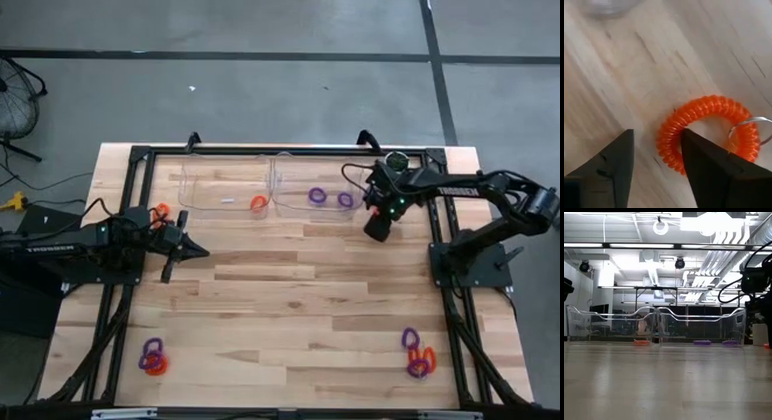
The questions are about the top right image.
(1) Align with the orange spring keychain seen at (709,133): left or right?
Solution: The orange spring keychain seen at (709,133) is positioned to the gripper's right.
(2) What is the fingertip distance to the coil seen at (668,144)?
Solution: The coil seen at (668,144) sits 1.3 centimetres from the gripper's fingertips.
